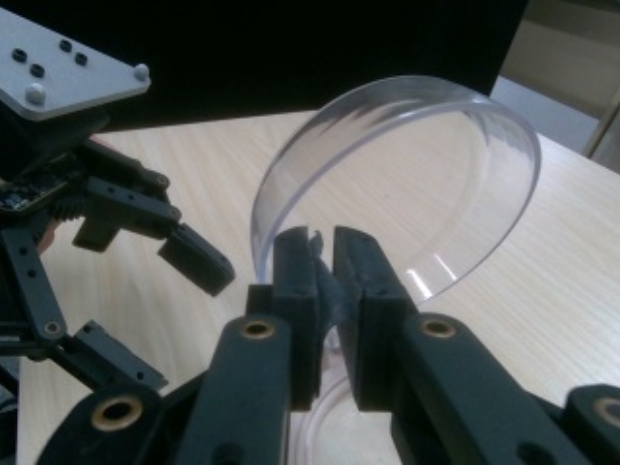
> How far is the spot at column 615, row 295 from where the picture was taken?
Approx. 331 millimeters.
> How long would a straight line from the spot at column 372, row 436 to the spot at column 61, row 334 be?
Approx. 156 millimeters.
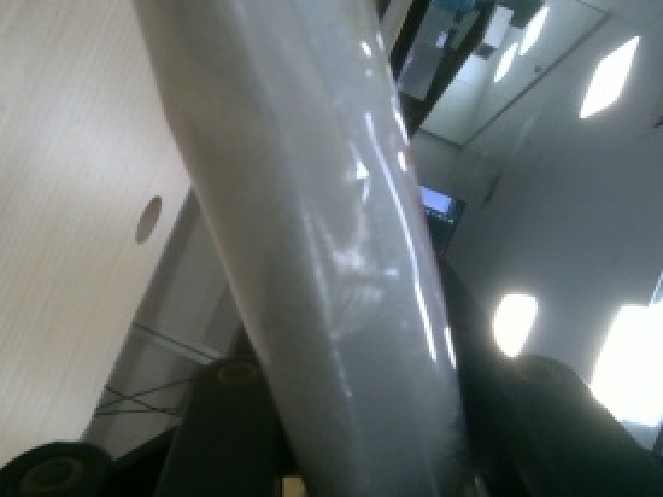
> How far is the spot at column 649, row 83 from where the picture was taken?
Approx. 3762 millimeters.
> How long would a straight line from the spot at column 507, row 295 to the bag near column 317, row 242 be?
Approx. 4220 millimeters.
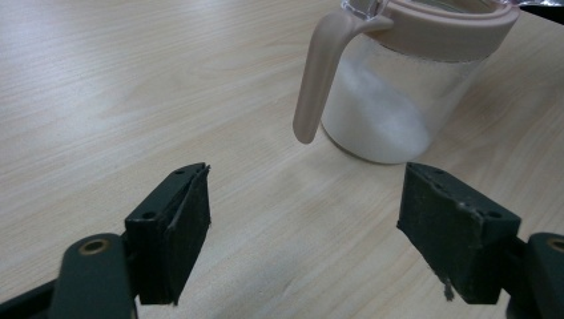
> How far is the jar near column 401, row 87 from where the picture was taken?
Approx. 147 millimeters.
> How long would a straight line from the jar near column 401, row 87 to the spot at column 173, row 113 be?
Approx. 148 millimeters.
